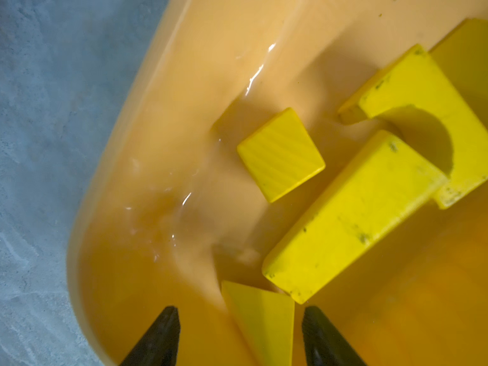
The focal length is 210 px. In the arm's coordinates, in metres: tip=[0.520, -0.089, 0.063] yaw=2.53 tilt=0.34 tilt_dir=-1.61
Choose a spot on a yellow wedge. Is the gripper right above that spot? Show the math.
Yellow wedge: pixel (264, 332)
Spot straight below the gripper: (253, 262)
Error right in the image ≈ 0.010 m
Error up in the image ≈ -0.023 m
Image right, in the arm's axes = (cos(yaw), sin(yaw)) = (cos(2.53), sin(2.53)) = (-0.819, 0.574)
Image up, in the arm's axes = (-sin(yaw), cos(yaw)) = (-0.574, -0.819)
Move = error right · image right + error up · image up = 0.010 · (-0.819, 0.574) + (-0.023) · (-0.574, -0.819) = (0.005, 0.025) m
New position = tip + move = (0.520, -0.089) + (0.005, 0.025) = (0.525, -0.064) m
Length of the move = √(0.005² + 0.025²) = 0.025 m
Lined up (within 0.02 m)? 0.025 ≥ 0.02, so no
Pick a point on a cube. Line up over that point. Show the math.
Cube: pixel (280, 154)
Spot straight below the gripper: (253, 262)
Error right in the image ≈ 0.015 m
Error up in the image ≈ 0.066 m
Image right, in the arm's axes = (cos(yaw), sin(yaw)) = (cos(2.53), sin(2.53)) = (-0.819, 0.574)
Image up, in the arm's axes = (-sin(yaw), cos(yaw)) = (-0.574, -0.819)
Move = error right · image right + error up · image up = 0.015 · (-0.819, 0.574) + 0.066 · (-0.574, -0.819) = (-0.050, -0.045) m
New position = tip + move = (0.520, -0.089) + (-0.050, -0.045) = (0.470, -0.134) m
Length of the move = √((-0.050)² + (-0.045)²) = 0.067 m
Already lined up (within 0.02 m)? 0.067 ≥ 0.02, so no
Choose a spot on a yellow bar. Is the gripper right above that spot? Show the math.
Yellow bar: pixel (351, 213)
Spot straight below the gripper: (253, 262)
Error right in the image ≈ 0.048 m
Error up in the image ≈ 0.039 m
Image right, in the arm's axes = (cos(yaw), sin(yaw)) = (cos(2.53), sin(2.53)) = (-0.819, 0.574)
Image up, in the arm's axes = (-sin(yaw), cos(yaw)) = (-0.574, -0.819)
Move = error right · image right + error up · image up = 0.048 · (-0.819, 0.574) + 0.039 · (-0.574, -0.819) = (-0.062, -0.004) m
New position = tip + move = (0.520, -0.089) + (-0.062, -0.004) = (0.458, -0.093) m
Length of the move = √((-0.062)² + (-0.004)²) = 0.062 m
Lined up (within 0.02 m)? 0.062 ≥ 0.02, so no
